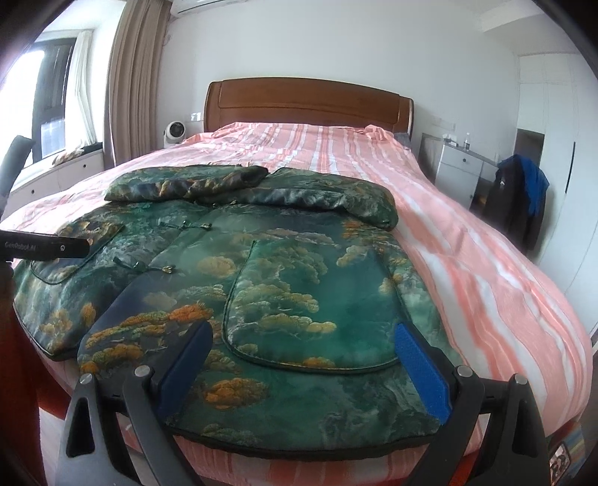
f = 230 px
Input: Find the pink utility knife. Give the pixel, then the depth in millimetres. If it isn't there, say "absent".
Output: absent
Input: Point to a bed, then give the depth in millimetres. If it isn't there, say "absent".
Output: (485, 239), 418 millimetres
